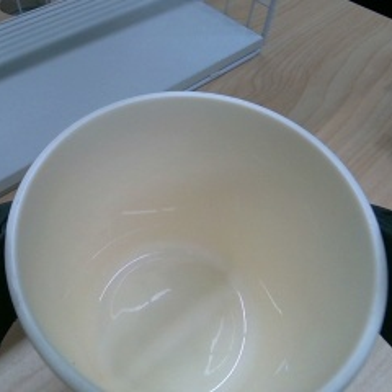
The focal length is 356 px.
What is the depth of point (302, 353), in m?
0.080
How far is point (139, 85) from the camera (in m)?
0.252
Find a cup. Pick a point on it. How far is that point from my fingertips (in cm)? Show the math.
Where the fingertips would meet: pixel (177, 219), depth ≈ 11.4 cm
Cup: pixel (193, 245), depth ≈ 12.7 cm
Forward = object depth - fingertip depth = 12.7 - 11.4 = 1.3 cm
Right of the fingertips ≈ 0.7 cm
Down from the fingertips ≈ 1.0 cm
Straight-line distance = √(forward² + right² + down²) = √(1.3² + 0.7² + 1.0²) = 1.8 cm
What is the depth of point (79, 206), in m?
0.096
